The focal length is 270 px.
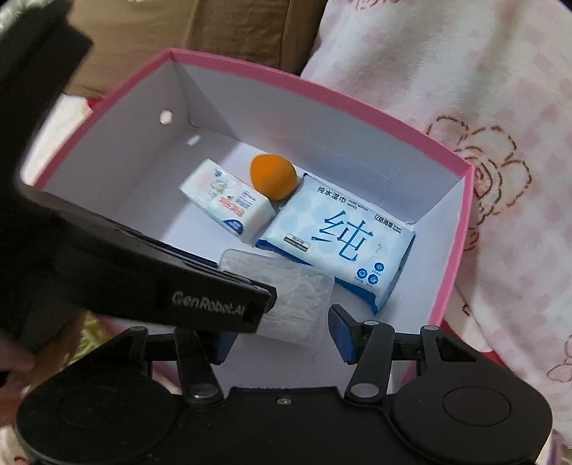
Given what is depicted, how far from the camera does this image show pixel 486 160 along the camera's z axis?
162 millimetres

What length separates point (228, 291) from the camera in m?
0.092

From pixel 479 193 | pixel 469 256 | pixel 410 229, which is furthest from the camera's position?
pixel 410 229

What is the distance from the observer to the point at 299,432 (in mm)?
42

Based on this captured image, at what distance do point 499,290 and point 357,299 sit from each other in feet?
0.453

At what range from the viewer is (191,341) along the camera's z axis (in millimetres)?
83

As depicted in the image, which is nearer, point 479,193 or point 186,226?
point 479,193

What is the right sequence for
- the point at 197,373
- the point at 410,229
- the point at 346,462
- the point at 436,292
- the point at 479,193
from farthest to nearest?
the point at 410,229 → the point at 479,193 → the point at 436,292 → the point at 197,373 → the point at 346,462

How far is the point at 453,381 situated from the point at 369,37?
218mm

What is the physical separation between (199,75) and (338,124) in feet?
0.461

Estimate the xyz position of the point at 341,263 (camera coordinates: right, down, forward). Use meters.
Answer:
(0.044, 0.024, 0.211)

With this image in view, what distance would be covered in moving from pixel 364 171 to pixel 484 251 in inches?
5.06

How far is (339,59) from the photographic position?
19.0 centimetres

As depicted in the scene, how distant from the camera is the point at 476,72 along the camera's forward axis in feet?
0.433

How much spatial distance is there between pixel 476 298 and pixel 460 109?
17.3 centimetres

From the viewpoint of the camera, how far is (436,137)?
0.178m

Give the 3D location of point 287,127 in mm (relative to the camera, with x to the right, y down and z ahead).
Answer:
(2, -94, 231)

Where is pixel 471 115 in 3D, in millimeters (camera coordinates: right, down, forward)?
(137, -89, 154)

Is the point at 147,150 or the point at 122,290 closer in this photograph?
the point at 122,290

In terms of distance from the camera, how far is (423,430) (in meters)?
0.036

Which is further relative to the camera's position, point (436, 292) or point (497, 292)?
point (497, 292)

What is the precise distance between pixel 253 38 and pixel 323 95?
0.108 metres

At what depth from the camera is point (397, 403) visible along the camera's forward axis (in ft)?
0.152
